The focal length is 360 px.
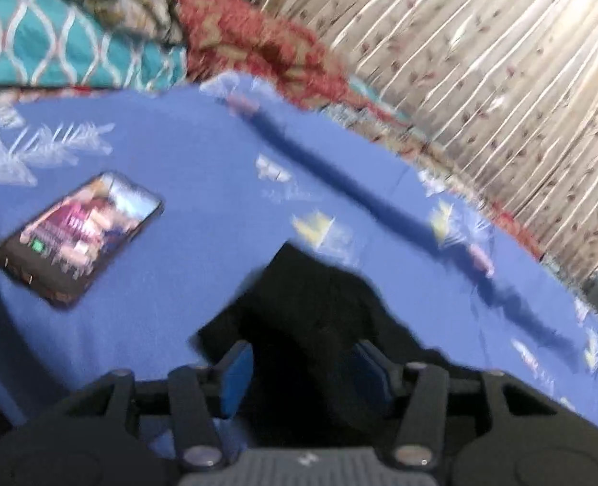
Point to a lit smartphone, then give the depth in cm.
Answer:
(79, 240), 23.3 cm

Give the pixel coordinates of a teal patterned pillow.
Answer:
(12, 38)

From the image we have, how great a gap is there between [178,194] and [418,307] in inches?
13.83

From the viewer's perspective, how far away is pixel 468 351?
46.8 centimetres

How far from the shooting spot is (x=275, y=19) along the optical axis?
943 millimetres

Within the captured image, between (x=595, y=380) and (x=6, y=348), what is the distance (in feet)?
3.728

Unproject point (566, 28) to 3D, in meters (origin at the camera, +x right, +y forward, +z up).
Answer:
(1.146, 1.002, 0.964)

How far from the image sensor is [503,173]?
1.349 meters

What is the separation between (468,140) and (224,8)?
1.086m

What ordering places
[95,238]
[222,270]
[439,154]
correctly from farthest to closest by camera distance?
[439,154]
[222,270]
[95,238]

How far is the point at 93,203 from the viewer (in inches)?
10.66

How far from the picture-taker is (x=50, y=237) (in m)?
0.218

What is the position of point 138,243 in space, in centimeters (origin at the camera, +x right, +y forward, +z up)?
(-13.3, 27.3, 0.1)

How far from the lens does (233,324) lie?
8.72 inches

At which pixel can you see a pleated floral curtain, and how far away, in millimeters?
[514, 81], 1180 millimeters

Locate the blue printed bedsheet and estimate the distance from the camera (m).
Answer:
(184, 167), 0.419 m

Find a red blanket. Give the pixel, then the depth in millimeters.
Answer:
(246, 38), 790 millimeters

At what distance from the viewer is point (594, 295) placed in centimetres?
120.3

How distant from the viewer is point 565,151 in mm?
1202

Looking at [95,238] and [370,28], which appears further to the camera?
[370,28]

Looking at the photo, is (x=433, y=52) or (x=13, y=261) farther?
(x=433, y=52)

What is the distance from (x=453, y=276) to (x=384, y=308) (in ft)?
1.438
